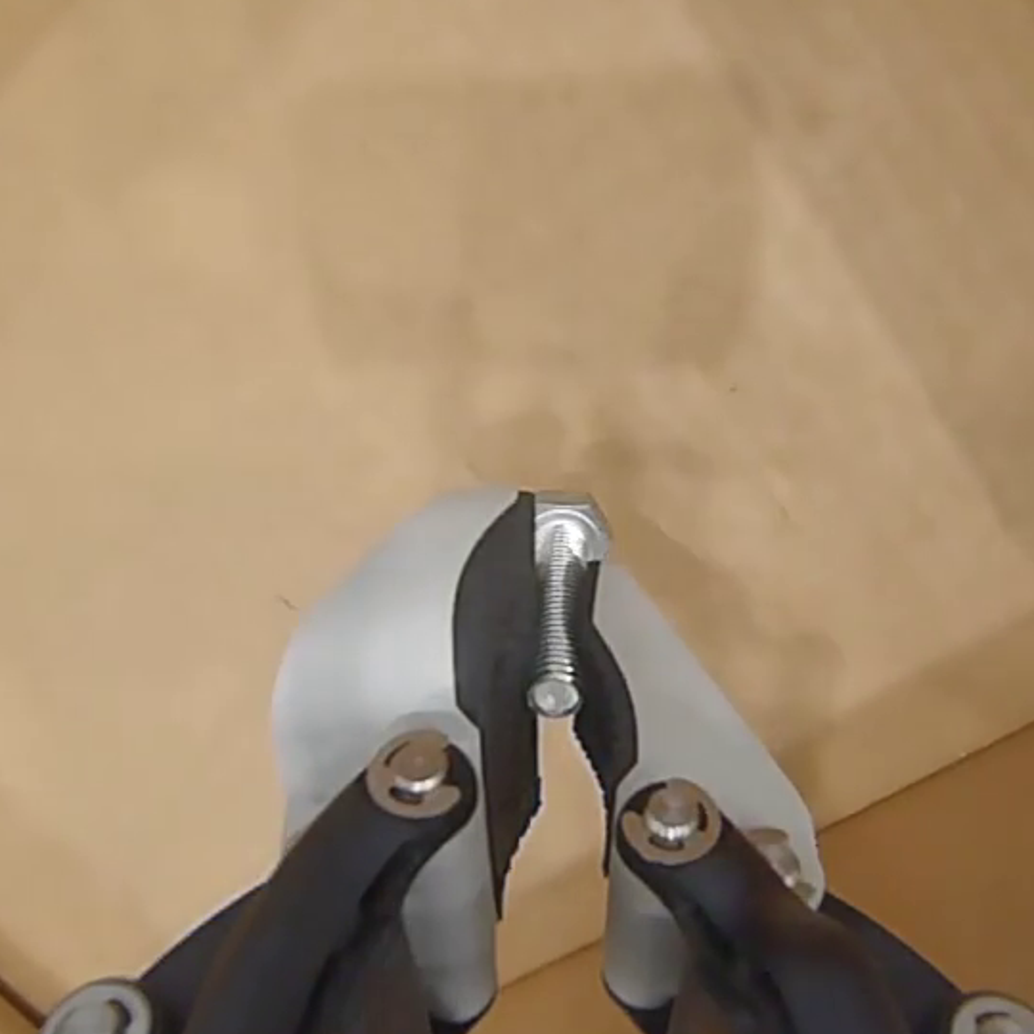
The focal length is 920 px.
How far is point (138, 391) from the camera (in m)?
0.155
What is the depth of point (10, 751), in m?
0.189
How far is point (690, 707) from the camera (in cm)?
10.9
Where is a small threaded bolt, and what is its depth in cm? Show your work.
Position in the image: (560, 606)
Endpoints: (563, 717), (573, 499)
Size in the image = √((573 - 563)² + (717 - 499)²) = 218 px
Actual size ≈ 3.2 cm
Depth = focal length · actual size / size in the image = 920 · 3.2 / 218 = 13.5 cm
